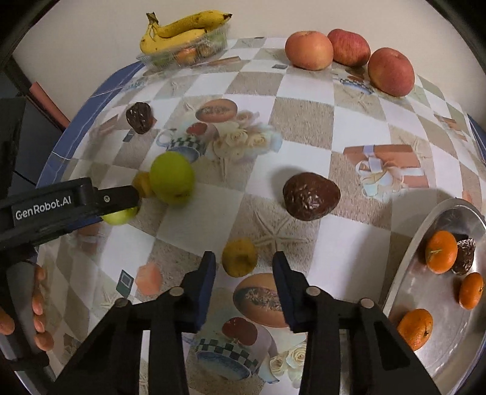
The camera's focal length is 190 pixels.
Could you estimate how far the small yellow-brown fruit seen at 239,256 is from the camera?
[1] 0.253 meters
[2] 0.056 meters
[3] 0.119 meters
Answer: 3
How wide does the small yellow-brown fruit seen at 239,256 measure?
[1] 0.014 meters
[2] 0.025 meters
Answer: 2
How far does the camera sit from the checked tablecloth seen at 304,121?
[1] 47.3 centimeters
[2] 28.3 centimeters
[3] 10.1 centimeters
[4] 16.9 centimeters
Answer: 4
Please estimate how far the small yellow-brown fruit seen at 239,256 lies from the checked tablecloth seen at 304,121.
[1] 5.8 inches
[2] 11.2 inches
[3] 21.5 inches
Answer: 1
